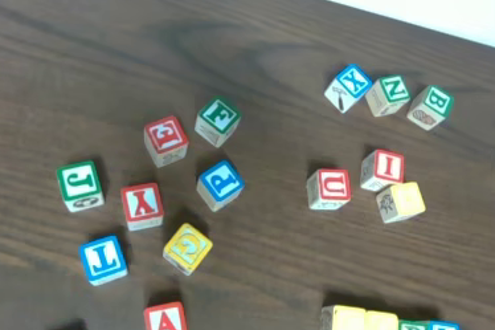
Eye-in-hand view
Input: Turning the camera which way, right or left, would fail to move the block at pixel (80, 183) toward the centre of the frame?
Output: Right.
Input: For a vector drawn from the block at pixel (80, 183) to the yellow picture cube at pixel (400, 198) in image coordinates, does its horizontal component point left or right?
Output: Right.
